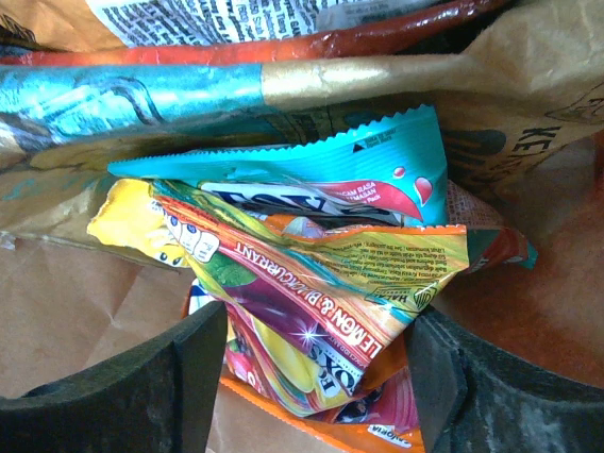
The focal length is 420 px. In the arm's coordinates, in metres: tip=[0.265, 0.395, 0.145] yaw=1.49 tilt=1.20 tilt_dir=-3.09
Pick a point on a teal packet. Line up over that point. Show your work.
Teal packet: pixel (311, 170)
Spot straight below the gripper: (314, 308)
Gap right in the image ≈ 0.017 m
Gap up in the image ≈ 0.026 m
Image right, in the arm's axes = (cos(yaw), sin(yaw)) = (cos(1.49), sin(1.49)) = (0.081, 0.997)
Image up, in the arm's axes = (-sin(yaw), cos(yaw)) = (-0.997, 0.081)
Move = gap right · image right + gap up · image up = 0.017 · (0.081, 0.997) + 0.026 · (-0.997, 0.081) = (-0.025, 0.019) m
Goal = tip + move = (0.265, 0.395) + (-0.025, 0.019) = (0.240, 0.414) m
Length of the move = √((-0.025)² + 0.019²) = 0.031 m
Lined up before the move (within 0.02 m)? 0.031 ≥ 0.02, so no
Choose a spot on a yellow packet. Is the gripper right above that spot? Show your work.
Yellow packet: pixel (311, 277)
Spot straight below the gripper: (314, 308)
Gap right in the image ≈ 0.008 m
Gap up in the image ≈ 0.006 m
Image right, in the arm's axes = (cos(yaw), sin(yaw)) = (cos(1.49), sin(1.49)) = (0.081, 0.997)
Image up, in the arm's axes = (-sin(yaw), cos(yaw)) = (-0.997, 0.081)
Move = gap right · image right + gap up · image up = 0.008 · (0.081, 0.997) + 0.006 · (-0.997, 0.081) = (-0.005, 0.008) m
Goal = tip + move = (0.265, 0.395) + (-0.005, 0.008) = (0.260, 0.403) m
Length of the move = √((-0.005)² + 0.008²) = 0.009 m
Lined up (within 0.02 m)? 0.009 < 0.02, so yes
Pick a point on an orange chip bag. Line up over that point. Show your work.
Orange chip bag: pixel (257, 21)
Spot straight below the gripper: (314, 308)
Gap right in the image ≈ 0.009 m (measured in the arm's xy plane; from this camera angle, the point appears left of the landing spot)
Gap up in the image ≈ 0.059 m
Image right, in the arm's axes = (cos(yaw), sin(yaw)) = (cos(1.49), sin(1.49)) = (0.081, 0.997)
Image up, in the arm's axes = (-sin(yaw), cos(yaw)) = (-0.997, 0.081)
Move = gap right · image right + gap up · image up = 0.009 · (0.081, 0.997) + 0.059 · (-0.997, 0.081) = (-0.058, 0.014) m
Goal = tip + move = (0.265, 0.395) + (-0.058, 0.014) = (0.207, 0.409) m
Length of the move = √((-0.058)² + 0.014²) = 0.060 m
Lined up before the move (within 0.02 m)? 0.060 ≥ 0.02, so no
